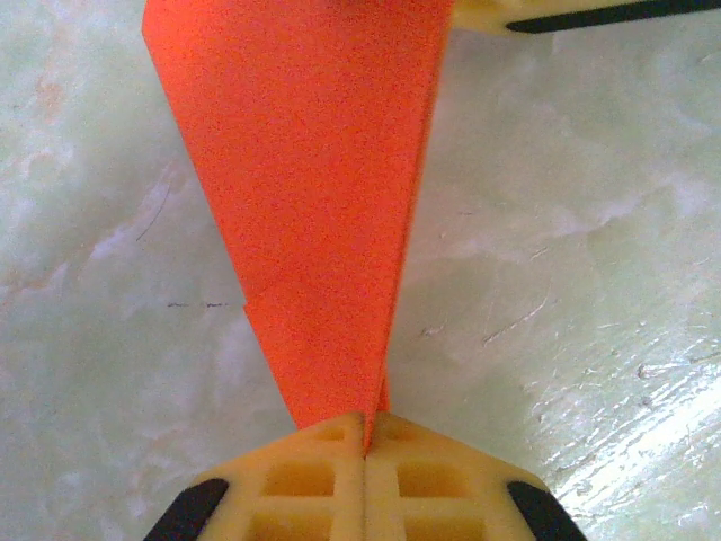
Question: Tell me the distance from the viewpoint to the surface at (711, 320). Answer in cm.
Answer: Approximately 10.8 cm

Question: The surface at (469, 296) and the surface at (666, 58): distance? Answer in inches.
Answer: Approximately 3.2 in

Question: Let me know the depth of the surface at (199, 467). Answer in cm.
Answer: Approximately 13.1 cm

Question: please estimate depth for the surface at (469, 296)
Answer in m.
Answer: Approximately 0.120 m

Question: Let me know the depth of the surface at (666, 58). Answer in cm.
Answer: Approximately 11.4 cm

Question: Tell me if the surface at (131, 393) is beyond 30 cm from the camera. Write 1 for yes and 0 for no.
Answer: 0

